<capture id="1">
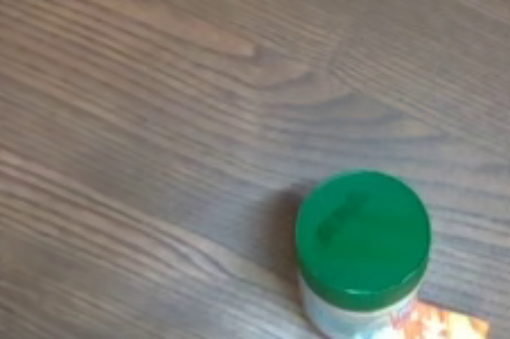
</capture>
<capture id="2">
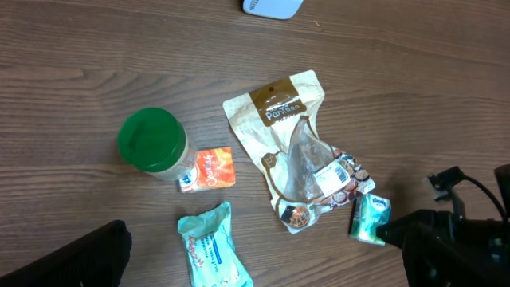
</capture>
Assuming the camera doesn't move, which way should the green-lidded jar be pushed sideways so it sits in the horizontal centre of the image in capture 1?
Left.
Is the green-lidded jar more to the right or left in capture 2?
Left.
